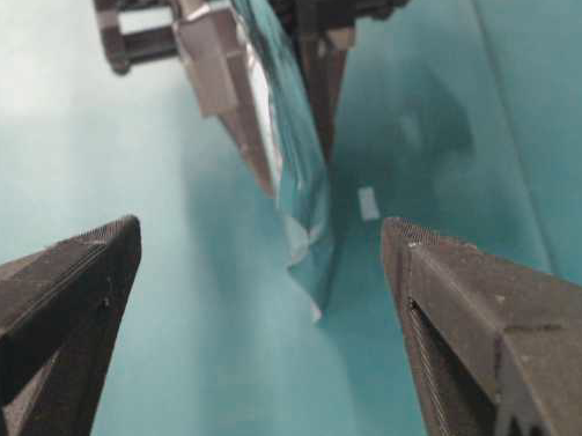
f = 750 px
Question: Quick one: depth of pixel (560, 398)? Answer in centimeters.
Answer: The camera is 7.9 centimeters from pixel (560, 398).

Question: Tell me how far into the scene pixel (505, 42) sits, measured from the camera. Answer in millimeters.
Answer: Maybe 442 millimeters.

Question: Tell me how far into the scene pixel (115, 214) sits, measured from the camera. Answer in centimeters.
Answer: Around 41.1 centimeters.

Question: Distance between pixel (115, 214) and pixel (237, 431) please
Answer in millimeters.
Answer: Approximately 135 millimeters.

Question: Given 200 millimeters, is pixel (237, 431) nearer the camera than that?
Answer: No

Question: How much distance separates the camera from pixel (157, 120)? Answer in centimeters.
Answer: It's about 43.1 centimeters away.

